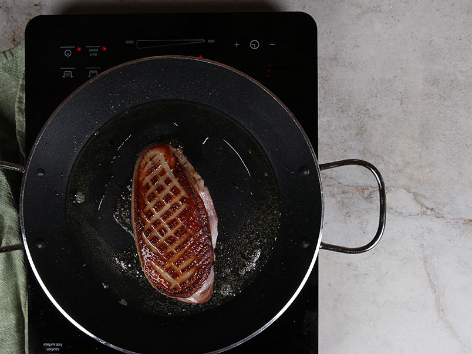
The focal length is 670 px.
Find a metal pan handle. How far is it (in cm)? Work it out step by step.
Position in the image: (381, 206)
Edges: (359, 160), (361, 252)
Size in pixels = sqrt((361 - 359)**2 + (252 - 160)**2) = 92 px
True size ~ 8.8 cm
Depth = focal length * true size / size in pixels = 670 * 8.8 / 92 = 64.1 cm
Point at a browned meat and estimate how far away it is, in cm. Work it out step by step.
Position in the image: (173, 225)
Edges: (157, 143), (192, 302)
Size in pixels = sqrt((192 - 157)**2 + (302 - 143)**2) = 163 px
True size ~ 15.8 cm
Depth = focal length * true size / size in pixels = 670 * 15.8 / 163 = 64.9 cm
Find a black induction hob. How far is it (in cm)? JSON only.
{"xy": [149, 37], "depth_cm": 68.0}
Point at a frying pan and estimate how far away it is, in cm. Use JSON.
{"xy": [235, 179], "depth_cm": 67.1}
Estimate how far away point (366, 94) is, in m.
0.723
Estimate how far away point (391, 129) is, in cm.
72.5
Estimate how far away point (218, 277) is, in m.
0.677
